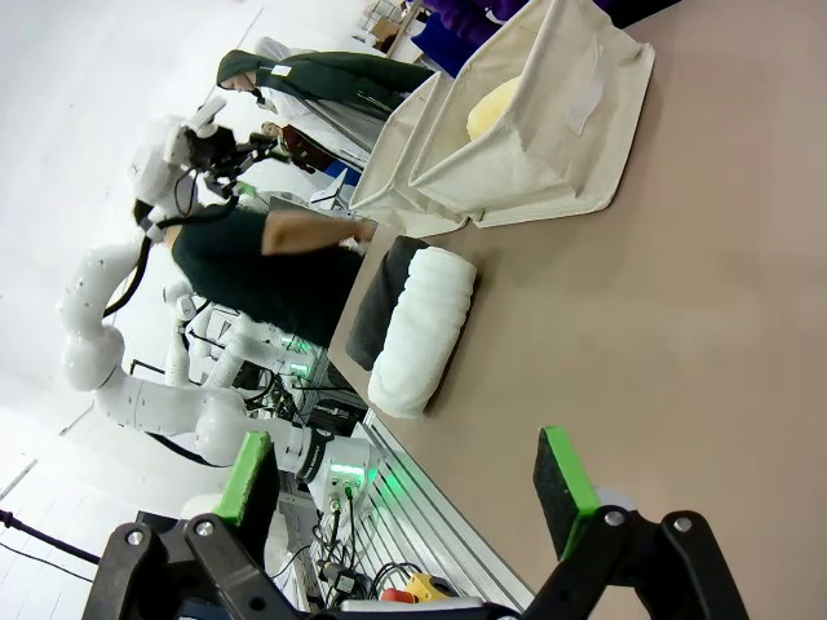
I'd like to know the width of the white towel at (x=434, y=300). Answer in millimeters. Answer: 82 mm
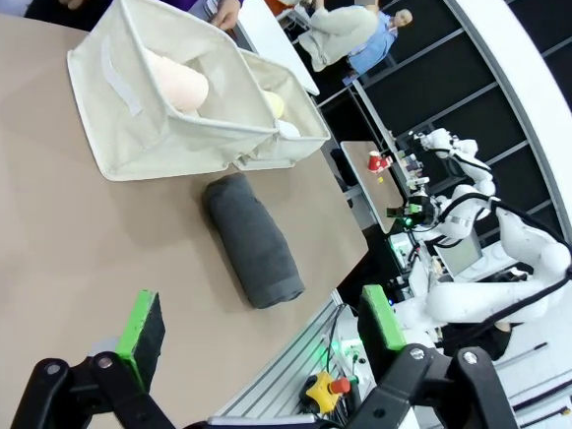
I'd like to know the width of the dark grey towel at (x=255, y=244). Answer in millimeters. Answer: 83 mm
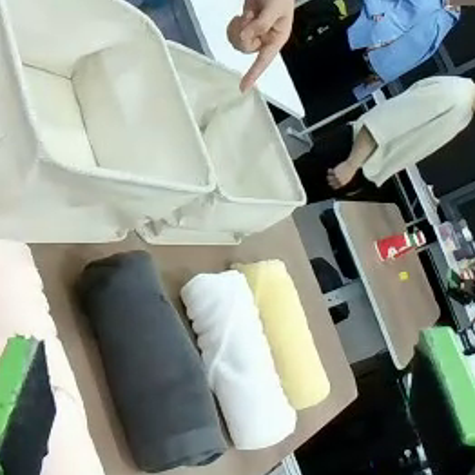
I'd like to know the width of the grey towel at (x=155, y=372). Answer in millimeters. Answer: 86 mm
